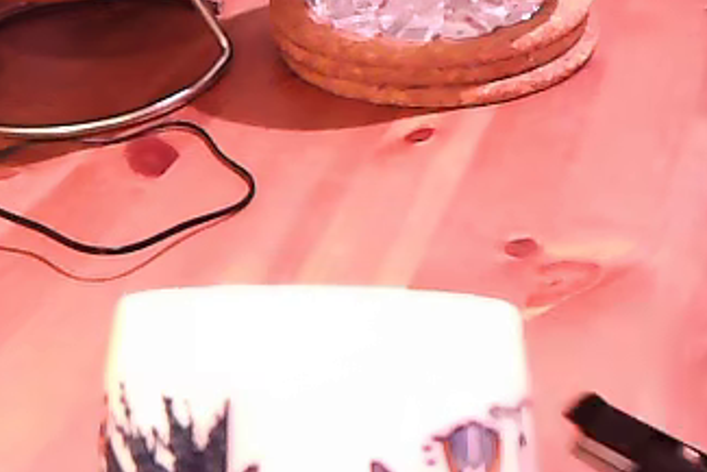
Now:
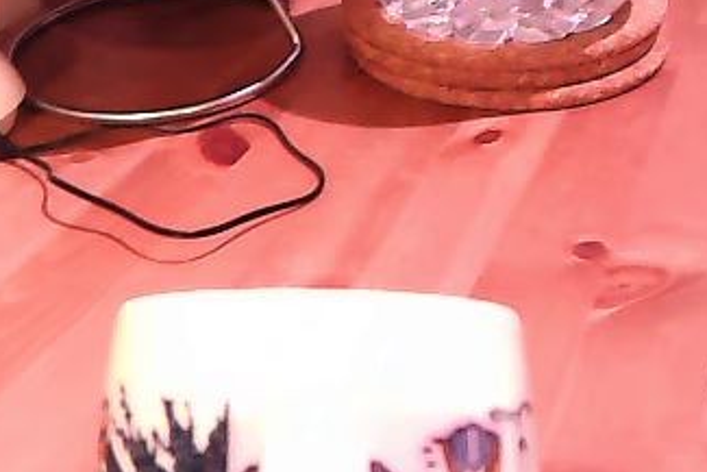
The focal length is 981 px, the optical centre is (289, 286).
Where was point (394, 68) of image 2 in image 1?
[324, 69]
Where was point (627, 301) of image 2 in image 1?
[559, 298]
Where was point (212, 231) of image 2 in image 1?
[139, 246]
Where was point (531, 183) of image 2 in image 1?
[463, 181]
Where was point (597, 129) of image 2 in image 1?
[528, 123]
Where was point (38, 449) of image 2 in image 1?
out of view
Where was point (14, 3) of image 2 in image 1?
out of view
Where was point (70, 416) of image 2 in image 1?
out of view
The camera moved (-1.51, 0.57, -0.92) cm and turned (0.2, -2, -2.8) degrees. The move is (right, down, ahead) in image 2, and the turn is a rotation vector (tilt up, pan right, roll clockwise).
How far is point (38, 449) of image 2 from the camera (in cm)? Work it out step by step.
In image 1: out of view, so can't triangulate
Depth ≈ 35.1 cm
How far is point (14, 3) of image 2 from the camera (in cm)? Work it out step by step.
In image 1: out of view, so can't triangulate
Depth ≈ 65.9 cm
